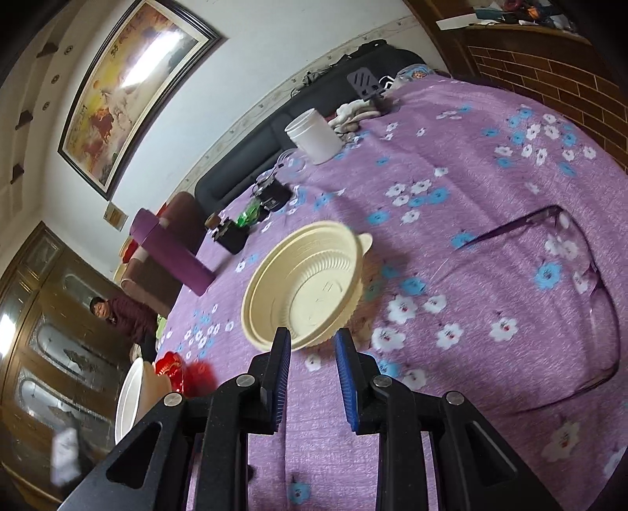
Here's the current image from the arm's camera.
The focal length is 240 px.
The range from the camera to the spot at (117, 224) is 2.05 metres.
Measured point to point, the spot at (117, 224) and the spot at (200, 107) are 1.67 metres apart.
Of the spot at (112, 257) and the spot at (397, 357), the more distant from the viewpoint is the spot at (112, 257).
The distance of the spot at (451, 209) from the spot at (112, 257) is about 3.54 metres.
